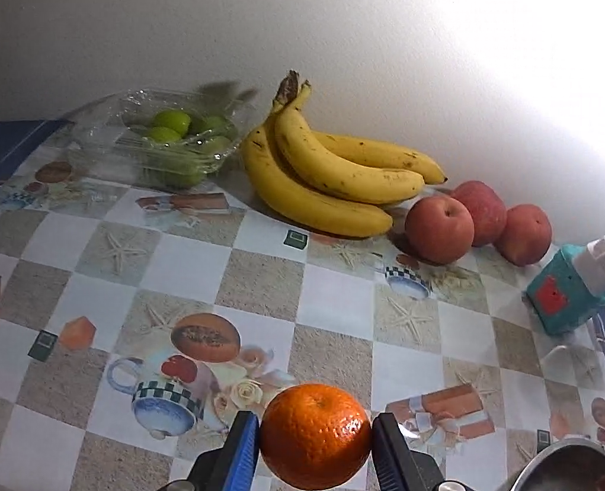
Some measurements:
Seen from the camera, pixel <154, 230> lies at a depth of 32.5 cm.
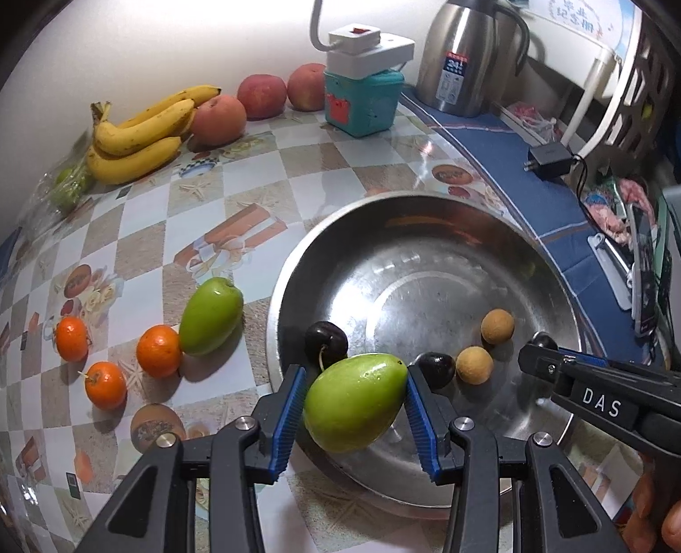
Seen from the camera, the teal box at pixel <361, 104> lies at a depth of 27.4 cm.
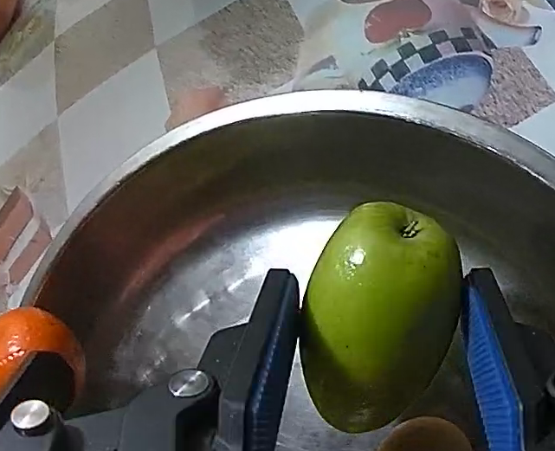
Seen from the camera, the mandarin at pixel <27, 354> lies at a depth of 15.2 cm.
